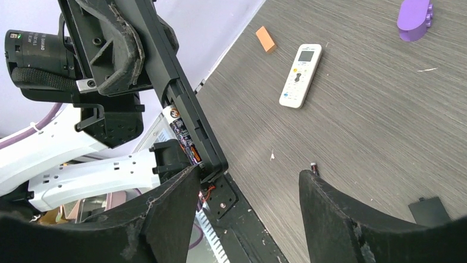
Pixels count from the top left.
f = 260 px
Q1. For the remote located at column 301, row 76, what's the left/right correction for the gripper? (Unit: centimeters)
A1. right: 9.3

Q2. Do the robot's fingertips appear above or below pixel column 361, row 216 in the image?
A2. above

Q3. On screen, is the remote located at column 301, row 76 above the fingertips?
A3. yes

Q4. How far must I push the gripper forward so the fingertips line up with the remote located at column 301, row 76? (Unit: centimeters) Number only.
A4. 33.2

